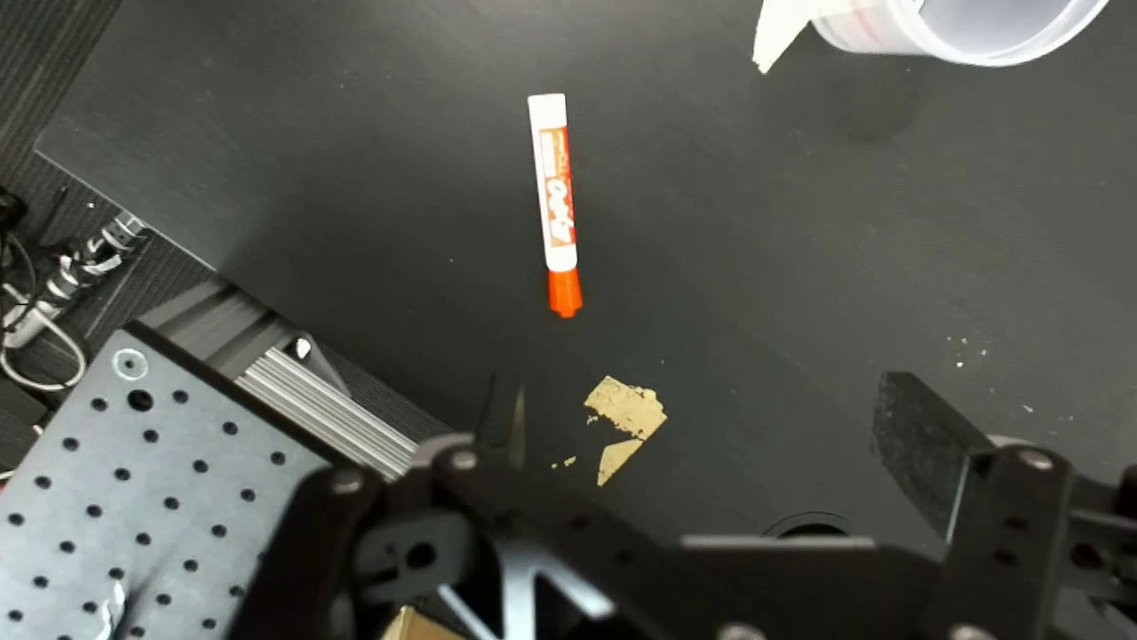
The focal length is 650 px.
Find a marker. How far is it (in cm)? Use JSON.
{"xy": [557, 191], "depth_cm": 35.8}
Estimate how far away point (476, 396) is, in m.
0.402
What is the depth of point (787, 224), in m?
0.386
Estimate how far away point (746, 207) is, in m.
0.380
